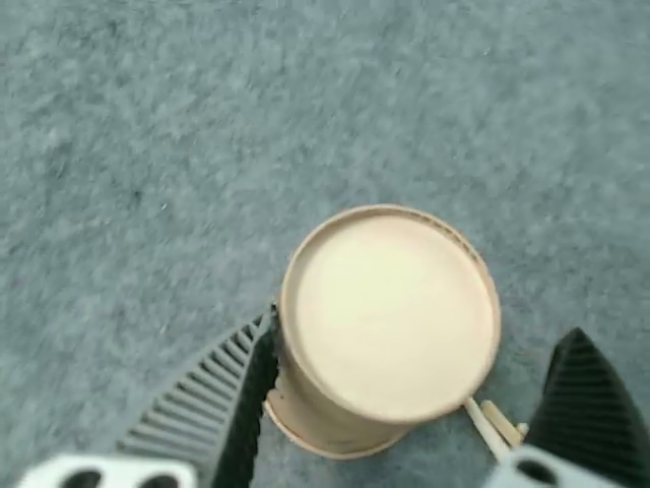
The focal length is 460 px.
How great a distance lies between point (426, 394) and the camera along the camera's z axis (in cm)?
11.4

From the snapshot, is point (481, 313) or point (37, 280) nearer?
point (481, 313)

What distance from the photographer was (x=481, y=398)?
17.9 cm

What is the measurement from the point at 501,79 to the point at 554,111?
0.029 metres

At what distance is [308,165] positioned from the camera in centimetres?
21.0

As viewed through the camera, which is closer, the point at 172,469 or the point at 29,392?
the point at 172,469

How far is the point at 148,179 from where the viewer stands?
0.207 m

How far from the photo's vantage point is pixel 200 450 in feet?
0.259

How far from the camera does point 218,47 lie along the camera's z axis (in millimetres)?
230

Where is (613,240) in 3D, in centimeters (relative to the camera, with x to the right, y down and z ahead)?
(12.7, -0.2, 20.1)

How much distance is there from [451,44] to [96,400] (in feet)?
0.750

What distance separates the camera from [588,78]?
22.9 cm

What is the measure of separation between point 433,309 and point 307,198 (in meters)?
0.098

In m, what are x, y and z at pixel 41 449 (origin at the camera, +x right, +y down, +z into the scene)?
(-0.106, 0.076, 0.172)

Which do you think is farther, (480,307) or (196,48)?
(196,48)

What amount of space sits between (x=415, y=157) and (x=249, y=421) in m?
0.150

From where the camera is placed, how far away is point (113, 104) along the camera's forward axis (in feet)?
0.721

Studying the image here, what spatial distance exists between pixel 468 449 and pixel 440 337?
81 millimetres

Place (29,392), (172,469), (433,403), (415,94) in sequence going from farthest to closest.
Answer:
(415,94) → (29,392) → (433,403) → (172,469)

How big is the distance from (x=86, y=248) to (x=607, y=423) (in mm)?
192

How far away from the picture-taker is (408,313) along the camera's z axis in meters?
0.121

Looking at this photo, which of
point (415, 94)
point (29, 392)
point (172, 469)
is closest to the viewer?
point (172, 469)

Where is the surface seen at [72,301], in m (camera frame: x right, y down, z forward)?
(-0.103, 0.023, 0.190)
